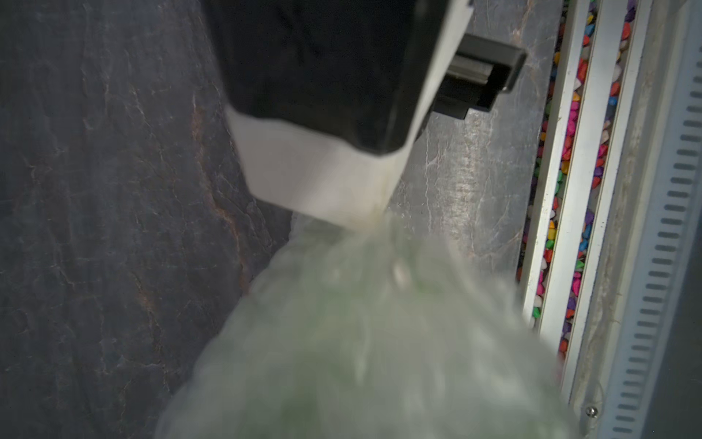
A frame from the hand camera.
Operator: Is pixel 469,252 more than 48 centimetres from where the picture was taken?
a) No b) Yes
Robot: a
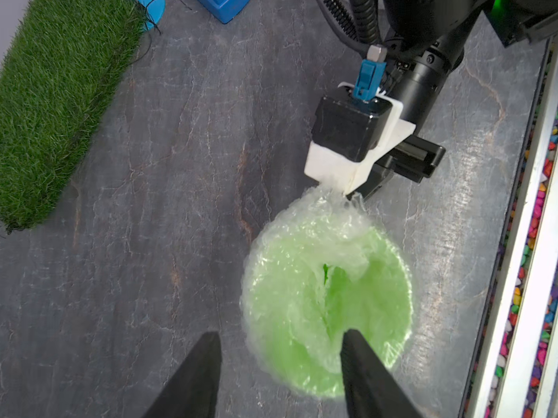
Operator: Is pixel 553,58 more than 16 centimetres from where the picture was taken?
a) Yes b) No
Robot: a
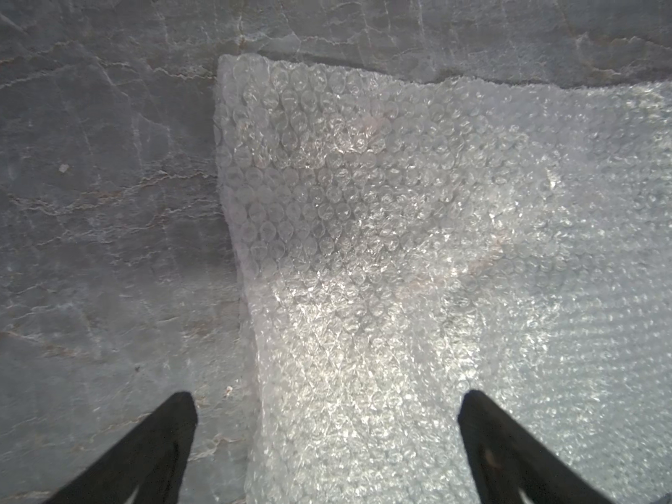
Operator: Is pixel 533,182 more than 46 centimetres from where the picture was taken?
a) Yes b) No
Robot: b
